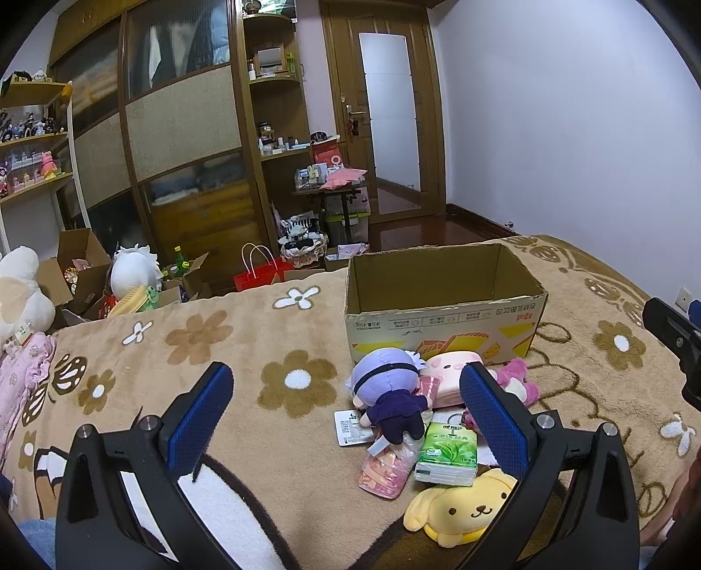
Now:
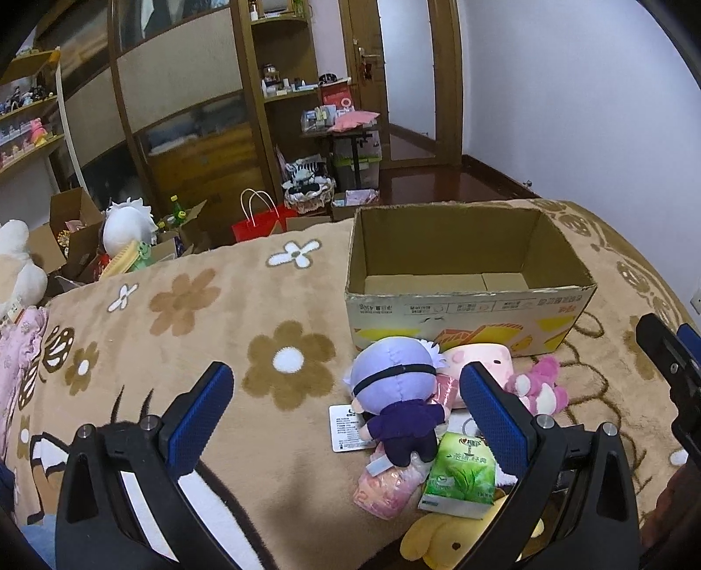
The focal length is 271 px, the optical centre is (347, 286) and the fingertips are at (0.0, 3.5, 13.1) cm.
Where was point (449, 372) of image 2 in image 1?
[429, 373]
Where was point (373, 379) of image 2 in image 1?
[368, 376]
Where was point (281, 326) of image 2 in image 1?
[290, 354]
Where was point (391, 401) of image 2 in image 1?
[384, 391]
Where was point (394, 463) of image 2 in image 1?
[390, 441]
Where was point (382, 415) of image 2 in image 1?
[377, 404]
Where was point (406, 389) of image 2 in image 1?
[394, 381]
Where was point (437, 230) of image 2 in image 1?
[416, 269]
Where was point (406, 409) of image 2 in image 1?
[396, 397]
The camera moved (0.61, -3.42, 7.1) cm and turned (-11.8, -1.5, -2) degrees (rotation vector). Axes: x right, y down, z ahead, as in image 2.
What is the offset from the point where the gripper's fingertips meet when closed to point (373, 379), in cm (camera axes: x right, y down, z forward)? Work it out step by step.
Same point in image 1: (368, 376)
Lens distortion: small
Corrected for the turn = (368, 376) rotated by (11.8, 1.5, 2) degrees = (372, 318)
Shift in y = 318 - 379 = -61 px
Pixels from centre = 318 - 286 = 32 px
Depth = (focal length · move down - pixels from centre · move ahead) / shift = (271 · (-3.42) - 32 · 7.1) / (-61) = (-926.82 - 227.2) / (-61) = -1154.02 / (-61) = 18.9 cm
Right of the camera ≈ 1.9 cm
Down from the camera ≈ 6.8 cm
From the fingertips = (right, down, depth) - fingertips = (1.9, 6.8, 18.9) - (0.0, 3.5, 13.1) = (1.9, 3.3, 5.8) cm
Between the fingers? no
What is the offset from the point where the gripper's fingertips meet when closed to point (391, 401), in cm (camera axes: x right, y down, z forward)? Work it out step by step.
Same point in image 1: (384, 391)
Lens distortion: small
Corrected for the turn = (384, 391) rotated by (11.8, 1.5, 2) degrees = (386, 332)
Shift in y = 332 - 401 = -69 px
Pixels from centre = 332 - 286 = 46 px
Depth = (focal length · move down - pixels from centre · move ahead) / shift = (271 · (-3.42) - 46 · 7.1) / (-69) = (-926.82 - 326.6) / (-69) = -1253.42 / (-69) = 18.2 cm
Right of the camera ≈ 3.2 cm
Down from the camera ≈ 8.3 cm
From the fingertips = (right, down, depth) - fingertips = (3.2, 8.3, 18.2) - (0.0, 3.5, 13.1) = (3.2, 4.8, 5.1) cm
Between the fingers? no
